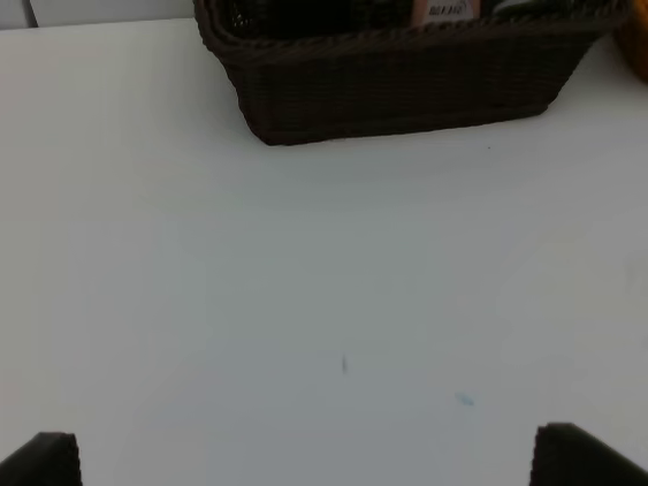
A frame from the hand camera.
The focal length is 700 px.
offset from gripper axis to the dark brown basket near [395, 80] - right: 7.5 centimeters, then up: 1.3 centimeters
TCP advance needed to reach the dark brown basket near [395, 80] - 40.3 centimeters
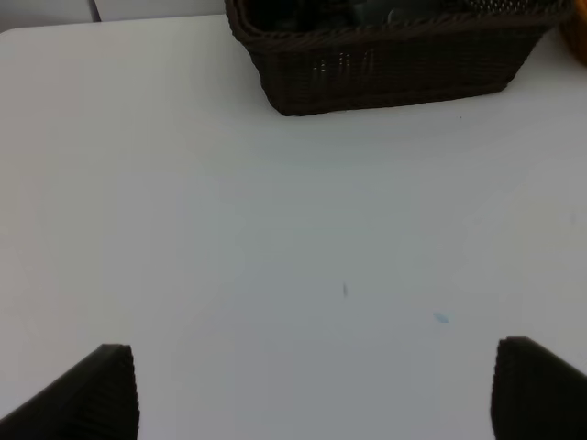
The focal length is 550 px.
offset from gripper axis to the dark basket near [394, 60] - right: 8.3 centimeters, then up: 1.6 centimeters
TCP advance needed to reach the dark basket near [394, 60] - 40.1 centimeters
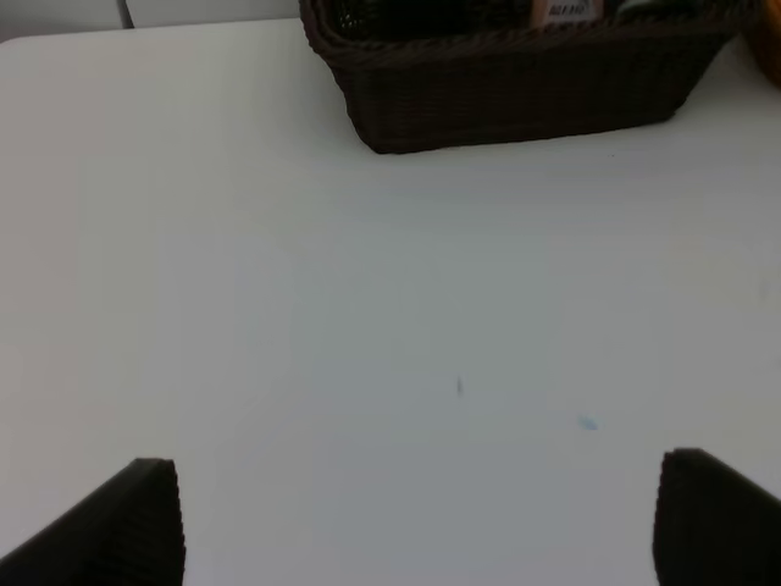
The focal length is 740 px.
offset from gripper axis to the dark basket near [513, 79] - right: 7.5 centimeters, then up: 1.6 centimeters
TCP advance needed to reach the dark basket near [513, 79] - 40.0 centimeters
